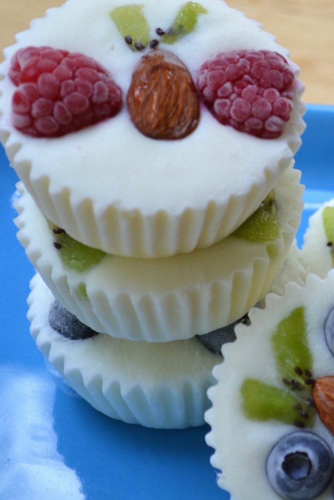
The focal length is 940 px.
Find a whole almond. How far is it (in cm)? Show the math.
Position in the image: (163, 97)
Edges: (153, 50), (171, 138)
Apparent span = √((171 − 153)² + (138 − 50)²) = 90 px
Physical span ≈ 1.7 cm
Distance from the camera = focal length × physical span / apparent span = 940 × 1.7 / 90 = 17.8 cm
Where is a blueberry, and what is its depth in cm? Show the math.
Position in the image: (221, 336)
Edges: (204, 346), (249, 319)
Apparent span = √((249 − 204)² + (346 − 319)²) = 52 px
Physical span ≈ 1.2 cm
Distance from the camera = focal length × physical span / apparent span = 940 × 1.2 / 52 = 21.7 cm
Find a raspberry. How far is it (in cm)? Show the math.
Position in the image: (59, 92)
Edges: (12, 82), (121, 100)
Apparent span = √((121 − 12)² + (100 − 82)²) = 110 px
Physical span ≈ 2.0 cm
Distance from the camera = focal length × physical span / apparent span = 940 × 2.0 / 110 = 17.1 cm
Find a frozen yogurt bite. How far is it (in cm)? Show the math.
Position in the image: (136, 364)
Edges: (39, 350), (302, 284)
Apparent span = √((302 − 39)² + (350 − 284)²) = 271 px
Physical span ≈ 6.3 cm
Distance from the camera = focal length × physical span / apparent span = 940 × 6.3 / 271 = 21.9 cm
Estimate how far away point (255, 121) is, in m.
0.177
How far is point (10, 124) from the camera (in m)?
0.178
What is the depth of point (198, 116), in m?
0.181
